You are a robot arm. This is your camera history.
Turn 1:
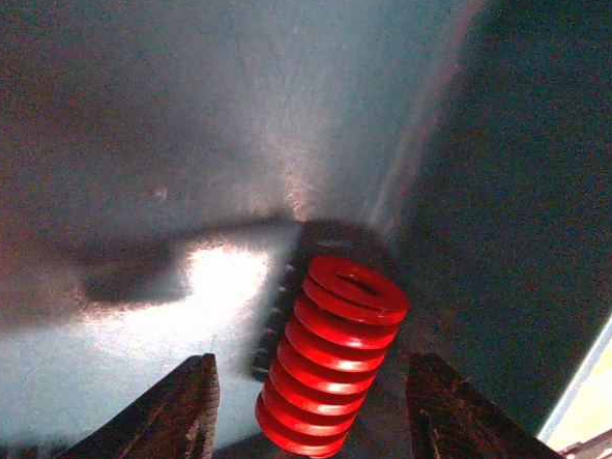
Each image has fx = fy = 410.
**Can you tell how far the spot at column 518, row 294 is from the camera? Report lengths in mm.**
91 mm.

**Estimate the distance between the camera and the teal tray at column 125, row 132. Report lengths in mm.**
90 mm.

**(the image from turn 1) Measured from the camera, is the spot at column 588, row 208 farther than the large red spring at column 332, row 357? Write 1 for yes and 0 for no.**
0

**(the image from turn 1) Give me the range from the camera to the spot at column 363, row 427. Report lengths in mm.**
126 mm.

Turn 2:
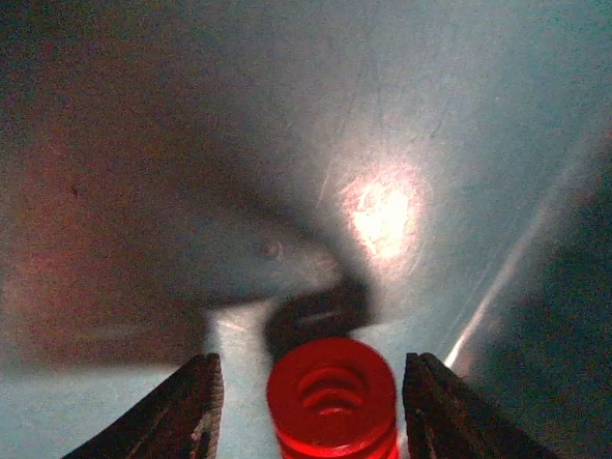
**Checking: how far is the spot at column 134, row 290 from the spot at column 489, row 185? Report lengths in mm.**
84 mm.

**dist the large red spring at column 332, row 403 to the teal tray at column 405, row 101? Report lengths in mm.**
67 mm.

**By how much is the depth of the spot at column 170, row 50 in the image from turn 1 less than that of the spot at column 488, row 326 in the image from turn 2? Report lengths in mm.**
25 mm.

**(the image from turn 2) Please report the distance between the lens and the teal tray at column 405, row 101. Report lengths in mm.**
82 mm.

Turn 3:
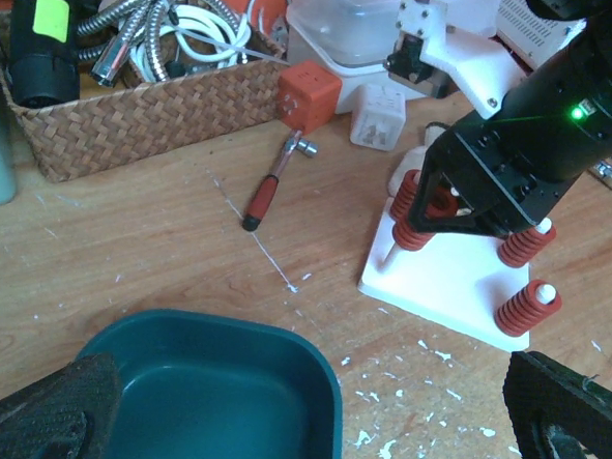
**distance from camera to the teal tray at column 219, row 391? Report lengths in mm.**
299 mm.

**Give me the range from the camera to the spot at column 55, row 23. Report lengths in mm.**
348 mm.

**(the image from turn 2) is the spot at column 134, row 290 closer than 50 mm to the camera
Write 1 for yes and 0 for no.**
0

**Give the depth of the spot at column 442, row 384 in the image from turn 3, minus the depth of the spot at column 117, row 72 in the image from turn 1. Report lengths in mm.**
248 mm.

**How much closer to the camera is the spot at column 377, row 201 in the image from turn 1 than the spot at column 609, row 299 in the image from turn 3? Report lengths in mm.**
301 mm.

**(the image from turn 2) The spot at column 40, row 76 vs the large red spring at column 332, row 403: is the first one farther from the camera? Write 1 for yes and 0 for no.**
0

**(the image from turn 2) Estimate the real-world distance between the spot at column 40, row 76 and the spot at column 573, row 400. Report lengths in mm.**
128 mm.

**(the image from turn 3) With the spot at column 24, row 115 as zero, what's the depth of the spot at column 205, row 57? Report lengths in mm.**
91 mm.

